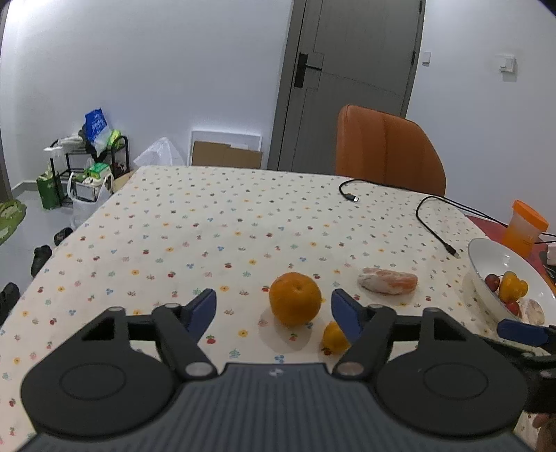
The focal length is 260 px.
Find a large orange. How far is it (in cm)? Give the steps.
Position in the image: (294, 295)
Opposite edges: (290, 272), (300, 324)
Size in the image = sqrt((300 - 290)^2 + (324 - 272)^2) = 53 px
Real size ≈ 4.2 cm
Depth = focal length * real size / size in the image = 260 * 4.2 / 53 = 20.6 cm
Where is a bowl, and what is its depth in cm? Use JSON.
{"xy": [489, 256], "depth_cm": 30.5}
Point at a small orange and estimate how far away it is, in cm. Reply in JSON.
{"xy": [334, 341], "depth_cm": 17.8}
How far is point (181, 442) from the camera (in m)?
0.035
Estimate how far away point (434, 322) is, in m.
0.079
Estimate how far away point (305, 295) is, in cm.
18.9
